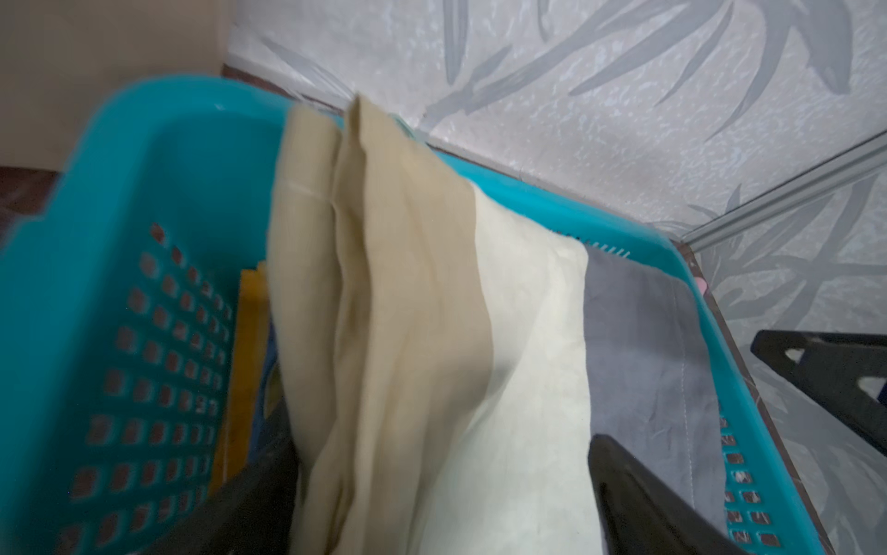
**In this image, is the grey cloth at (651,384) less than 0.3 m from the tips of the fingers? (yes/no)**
yes

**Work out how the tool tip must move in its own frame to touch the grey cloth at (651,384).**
0.130 m right, 0.055 m down, 0.080 m forward

